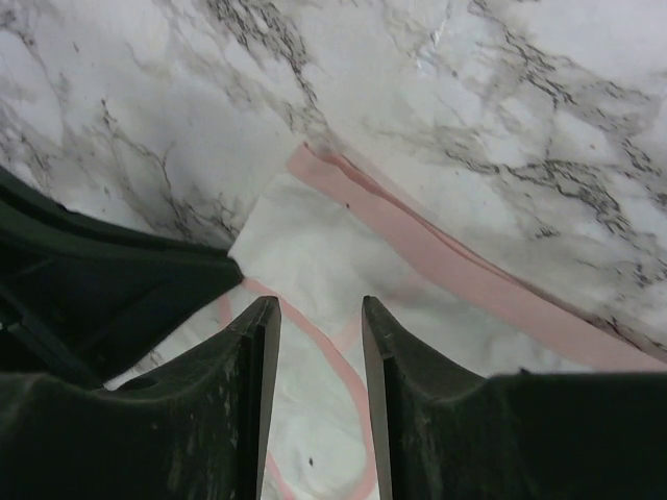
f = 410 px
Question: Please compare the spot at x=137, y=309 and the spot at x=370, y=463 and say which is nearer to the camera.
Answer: the spot at x=137, y=309

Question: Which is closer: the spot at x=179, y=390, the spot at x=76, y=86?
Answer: the spot at x=179, y=390

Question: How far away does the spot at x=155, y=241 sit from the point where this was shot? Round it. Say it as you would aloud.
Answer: nineteen centimetres

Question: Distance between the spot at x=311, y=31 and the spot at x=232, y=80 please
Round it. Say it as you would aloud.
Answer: five centimetres

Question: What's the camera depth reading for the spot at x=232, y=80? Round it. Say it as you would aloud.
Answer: nineteen centimetres

